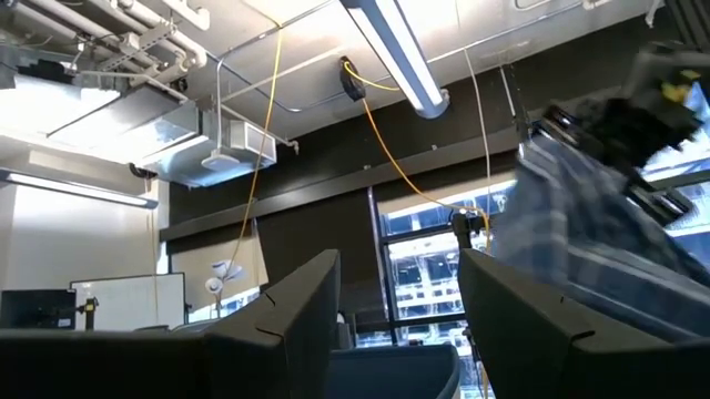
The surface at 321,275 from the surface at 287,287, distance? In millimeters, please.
10 millimetres
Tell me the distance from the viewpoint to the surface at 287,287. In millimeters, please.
76 millimetres
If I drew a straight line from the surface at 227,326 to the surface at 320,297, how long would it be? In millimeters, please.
23 millimetres
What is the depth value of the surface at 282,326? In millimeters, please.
61 millimetres
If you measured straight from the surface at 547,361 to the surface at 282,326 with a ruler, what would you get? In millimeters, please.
45 millimetres
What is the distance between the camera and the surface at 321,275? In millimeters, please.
83 millimetres
